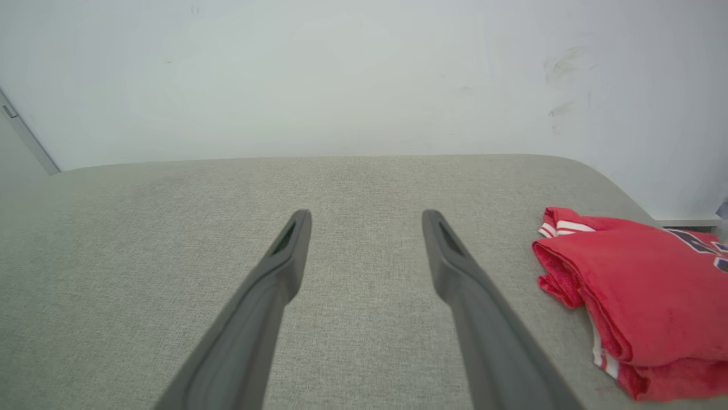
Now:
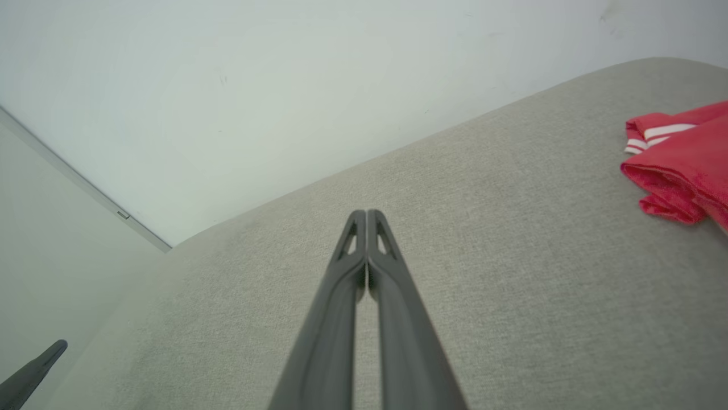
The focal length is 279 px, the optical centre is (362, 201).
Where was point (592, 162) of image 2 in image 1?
[512, 231]
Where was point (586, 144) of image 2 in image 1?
[512, 214]
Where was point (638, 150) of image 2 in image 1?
[548, 235]
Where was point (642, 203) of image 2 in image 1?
[541, 279]
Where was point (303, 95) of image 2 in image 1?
[277, 66]
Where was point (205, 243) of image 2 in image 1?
[107, 180]
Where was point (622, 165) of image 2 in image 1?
[534, 243]
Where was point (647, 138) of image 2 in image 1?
[558, 227]
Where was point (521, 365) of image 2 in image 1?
[412, 393]
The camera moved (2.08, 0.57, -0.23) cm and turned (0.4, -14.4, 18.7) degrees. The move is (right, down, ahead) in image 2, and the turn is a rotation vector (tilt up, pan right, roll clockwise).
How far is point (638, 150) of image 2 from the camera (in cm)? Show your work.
Match in image 1: (548, 235)
Lens distortion: too large to triangulate
Depth by eye ≈ 23.7 cm
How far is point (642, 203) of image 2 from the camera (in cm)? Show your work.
Match in image 1: (541, 279)
Lens distortion: too large to triangulate
Depth by eye ≈ 20.7 cm
